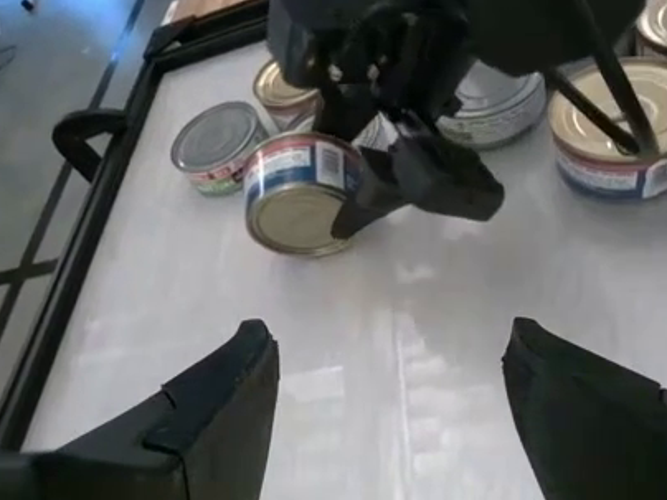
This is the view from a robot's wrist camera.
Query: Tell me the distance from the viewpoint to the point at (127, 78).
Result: Looks like 272.3 cm.
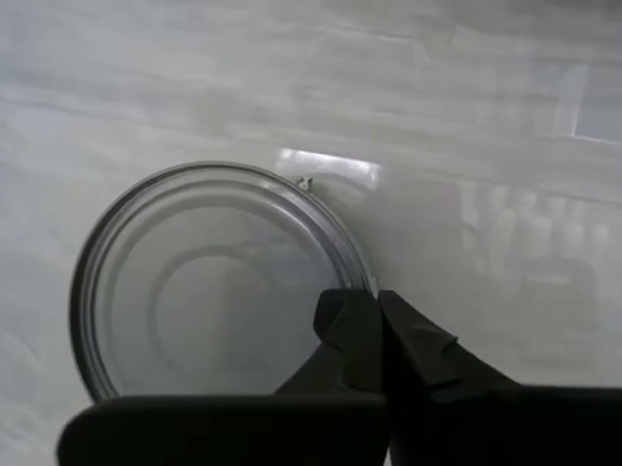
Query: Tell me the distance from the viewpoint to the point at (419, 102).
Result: Looks like 11.7 cm.
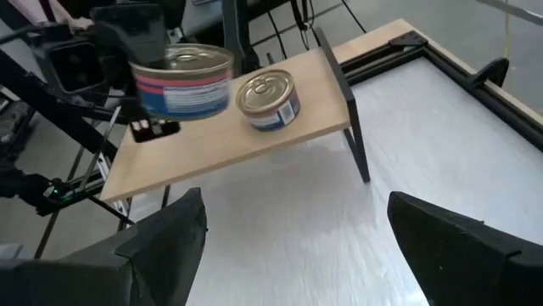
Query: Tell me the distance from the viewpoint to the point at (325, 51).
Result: Looks like 44.4 cm.
